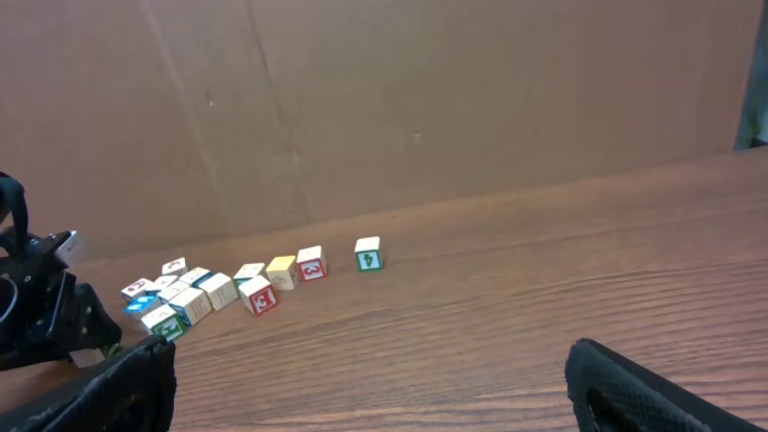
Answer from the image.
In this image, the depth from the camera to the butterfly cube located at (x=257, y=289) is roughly 438 mm.
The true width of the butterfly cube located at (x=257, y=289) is 35 mm.
